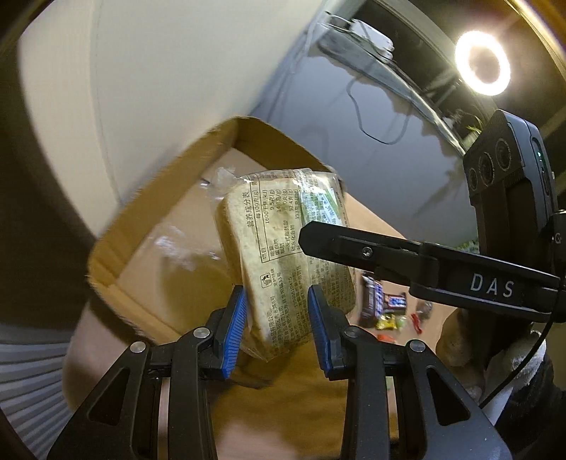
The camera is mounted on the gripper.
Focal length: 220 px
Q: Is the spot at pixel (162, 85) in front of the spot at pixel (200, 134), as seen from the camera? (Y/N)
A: Y
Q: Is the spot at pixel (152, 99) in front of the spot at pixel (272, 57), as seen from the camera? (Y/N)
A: Y
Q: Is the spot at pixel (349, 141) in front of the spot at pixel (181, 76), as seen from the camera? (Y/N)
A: N
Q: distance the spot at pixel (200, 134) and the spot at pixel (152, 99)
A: 16.9 cm
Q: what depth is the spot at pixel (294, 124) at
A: 67.5 cm
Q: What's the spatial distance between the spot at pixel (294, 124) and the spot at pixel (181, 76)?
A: 61.9 cm
